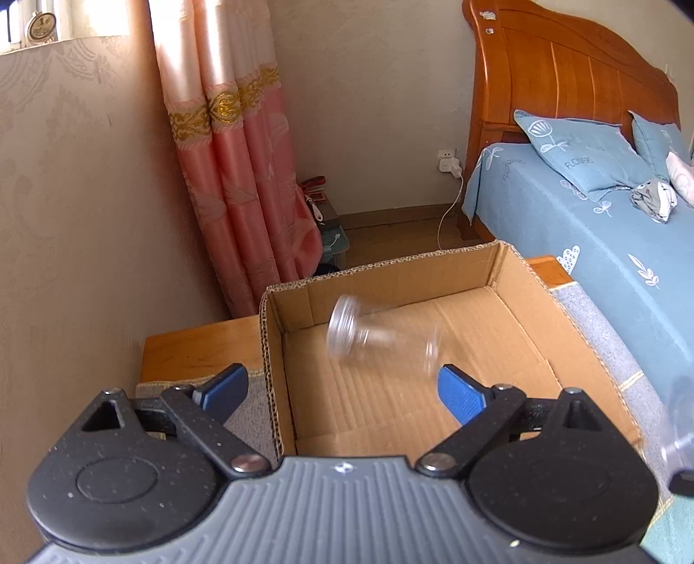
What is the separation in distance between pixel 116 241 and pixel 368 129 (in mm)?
1042

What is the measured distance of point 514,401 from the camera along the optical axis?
0.083 m

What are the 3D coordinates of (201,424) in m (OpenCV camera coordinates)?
(-0.037, 0.035, 0.073)

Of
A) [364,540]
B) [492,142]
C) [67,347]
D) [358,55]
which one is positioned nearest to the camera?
[364,540]

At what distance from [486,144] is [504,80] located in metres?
0.263

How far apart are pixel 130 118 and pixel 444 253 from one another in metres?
0.443

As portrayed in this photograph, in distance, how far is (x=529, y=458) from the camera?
54 mm

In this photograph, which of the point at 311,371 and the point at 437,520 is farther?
the point at 311,371

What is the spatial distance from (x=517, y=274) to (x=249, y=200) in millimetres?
434

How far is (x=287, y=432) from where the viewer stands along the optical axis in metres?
0.212

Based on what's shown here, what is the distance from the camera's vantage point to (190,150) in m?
0.426

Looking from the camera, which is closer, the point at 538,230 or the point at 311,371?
the point at 311,371

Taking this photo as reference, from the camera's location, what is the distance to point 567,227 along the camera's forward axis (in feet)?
2.267

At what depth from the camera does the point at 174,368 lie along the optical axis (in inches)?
11.96

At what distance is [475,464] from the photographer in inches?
2.44

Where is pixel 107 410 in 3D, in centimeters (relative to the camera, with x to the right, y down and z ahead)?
(-7.3, 3.7, 7.6)

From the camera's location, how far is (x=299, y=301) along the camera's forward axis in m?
0.291

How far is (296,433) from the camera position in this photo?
238 mm

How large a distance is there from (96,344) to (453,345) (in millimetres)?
348

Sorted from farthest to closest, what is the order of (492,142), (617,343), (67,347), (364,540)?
(492,142) > (617,343) > (67,347) > (364,540)

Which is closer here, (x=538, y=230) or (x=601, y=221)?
(x=601, y=221)

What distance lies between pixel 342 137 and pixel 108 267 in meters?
1.028

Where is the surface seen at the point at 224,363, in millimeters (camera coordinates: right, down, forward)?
(-120, 73, 307)
